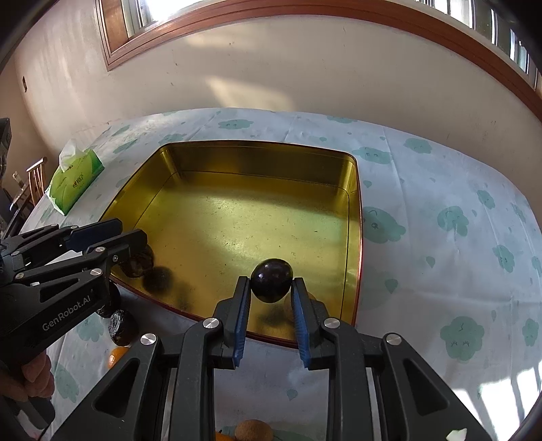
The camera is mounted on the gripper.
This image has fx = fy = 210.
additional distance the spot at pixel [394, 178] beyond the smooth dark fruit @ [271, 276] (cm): 12.3
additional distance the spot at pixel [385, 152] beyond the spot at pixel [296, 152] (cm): 6.8
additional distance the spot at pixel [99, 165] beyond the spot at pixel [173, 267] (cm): 12.3
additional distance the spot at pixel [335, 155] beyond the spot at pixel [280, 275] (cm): 8.0
